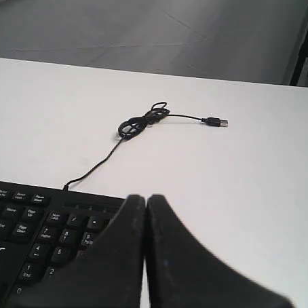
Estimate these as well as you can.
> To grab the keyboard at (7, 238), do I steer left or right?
Left
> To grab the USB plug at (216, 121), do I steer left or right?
Right
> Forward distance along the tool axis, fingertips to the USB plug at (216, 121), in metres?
Approximately 0.390 m
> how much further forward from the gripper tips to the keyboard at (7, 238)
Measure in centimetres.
Approximately 14.9 cm
